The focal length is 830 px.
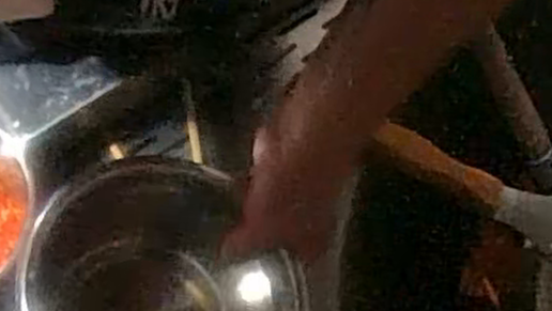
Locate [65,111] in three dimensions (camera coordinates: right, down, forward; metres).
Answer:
(-0.173, -0.036, 0.671)

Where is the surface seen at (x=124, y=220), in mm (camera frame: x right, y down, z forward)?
(-117, 50, 635)

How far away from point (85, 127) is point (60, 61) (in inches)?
2.39

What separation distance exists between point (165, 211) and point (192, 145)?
10.0 cm

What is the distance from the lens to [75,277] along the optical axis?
0.61m

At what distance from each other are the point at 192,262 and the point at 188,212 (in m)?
0.04

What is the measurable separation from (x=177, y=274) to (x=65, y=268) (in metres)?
0.08

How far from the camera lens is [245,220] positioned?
57.4 cm

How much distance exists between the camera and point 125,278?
624 mm

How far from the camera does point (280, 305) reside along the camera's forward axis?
0.59 m

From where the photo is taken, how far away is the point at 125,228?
63.4 cm

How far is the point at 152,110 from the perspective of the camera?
0.72 m

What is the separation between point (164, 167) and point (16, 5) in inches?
12.58

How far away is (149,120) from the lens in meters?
0.72

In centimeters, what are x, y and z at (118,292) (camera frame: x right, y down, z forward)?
(-11.9, 10.3, 62.0)

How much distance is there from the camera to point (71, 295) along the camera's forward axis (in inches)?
23.81

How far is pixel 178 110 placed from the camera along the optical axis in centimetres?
73.1
